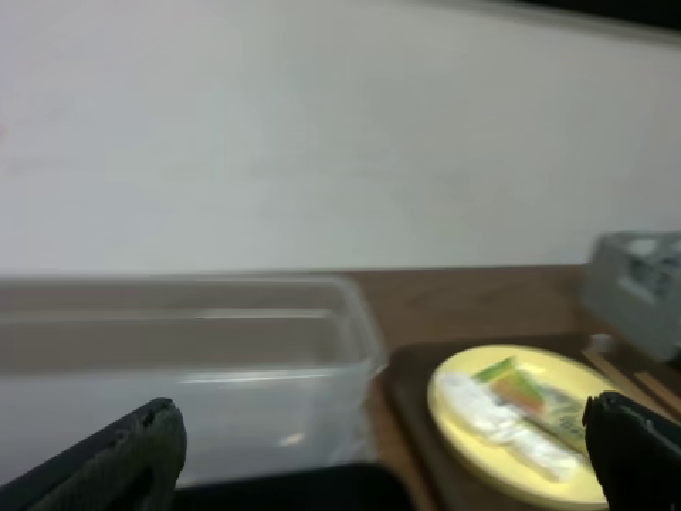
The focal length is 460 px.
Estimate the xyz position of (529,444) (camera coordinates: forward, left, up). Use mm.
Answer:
(340, -145, -145)

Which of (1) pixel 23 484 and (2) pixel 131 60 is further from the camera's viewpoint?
(2) pixel 131 60

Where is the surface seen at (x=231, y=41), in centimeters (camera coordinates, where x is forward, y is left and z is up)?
(52.3, 12.0, 23.8)

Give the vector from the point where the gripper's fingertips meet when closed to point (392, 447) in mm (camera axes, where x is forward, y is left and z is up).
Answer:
(256, -33, -114)

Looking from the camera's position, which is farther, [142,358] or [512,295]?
[512,295]

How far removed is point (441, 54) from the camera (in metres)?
0.579

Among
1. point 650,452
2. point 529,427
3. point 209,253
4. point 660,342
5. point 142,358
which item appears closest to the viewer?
point 650,452

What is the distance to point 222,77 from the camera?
53.4 cm

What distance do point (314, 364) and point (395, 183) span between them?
0.305 metres

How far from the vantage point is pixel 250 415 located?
10.88 inches

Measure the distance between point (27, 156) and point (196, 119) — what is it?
0.179 m

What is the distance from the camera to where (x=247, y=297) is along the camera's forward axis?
383 mm

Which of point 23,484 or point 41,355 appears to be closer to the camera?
point 23,484

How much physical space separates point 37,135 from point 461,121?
500 millimetres

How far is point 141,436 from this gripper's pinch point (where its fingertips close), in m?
0.044

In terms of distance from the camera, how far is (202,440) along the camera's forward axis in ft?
0.914

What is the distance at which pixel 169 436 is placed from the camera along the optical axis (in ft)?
0.314

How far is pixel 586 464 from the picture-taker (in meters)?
0.335

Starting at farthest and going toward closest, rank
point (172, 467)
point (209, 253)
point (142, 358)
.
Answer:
1. point (209, 253)
2. point (142, 358)
3. point (172, 467)

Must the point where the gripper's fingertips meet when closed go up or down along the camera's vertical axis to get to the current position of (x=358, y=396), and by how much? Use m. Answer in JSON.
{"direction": "down", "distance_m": 0.055}

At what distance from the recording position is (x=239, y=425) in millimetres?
279

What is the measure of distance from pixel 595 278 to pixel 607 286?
0.024m

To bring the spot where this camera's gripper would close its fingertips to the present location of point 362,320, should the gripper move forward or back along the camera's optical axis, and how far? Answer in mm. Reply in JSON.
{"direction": "forward", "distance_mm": 234}

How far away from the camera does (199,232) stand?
1.946ft

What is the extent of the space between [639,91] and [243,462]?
29.09 inches

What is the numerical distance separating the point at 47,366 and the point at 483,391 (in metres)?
0.345

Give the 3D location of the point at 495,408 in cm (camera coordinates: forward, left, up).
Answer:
(35.8, -12.4, -12.2)
